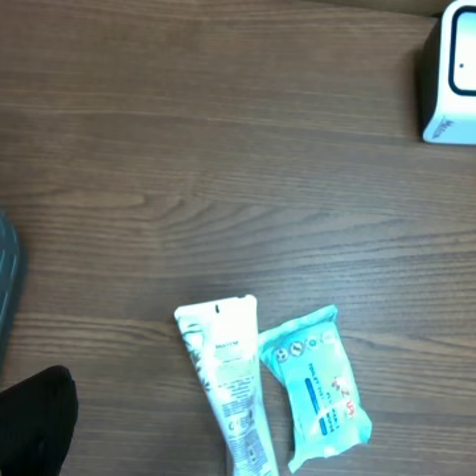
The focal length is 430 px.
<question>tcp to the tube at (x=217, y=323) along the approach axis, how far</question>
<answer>241 mm</answer>
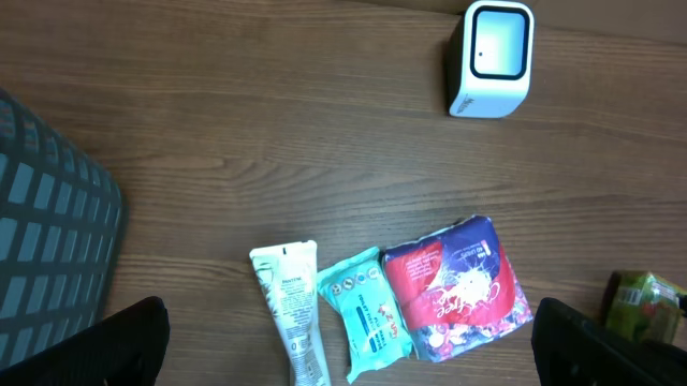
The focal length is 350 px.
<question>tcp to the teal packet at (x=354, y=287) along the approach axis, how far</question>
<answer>231 mm</answer>
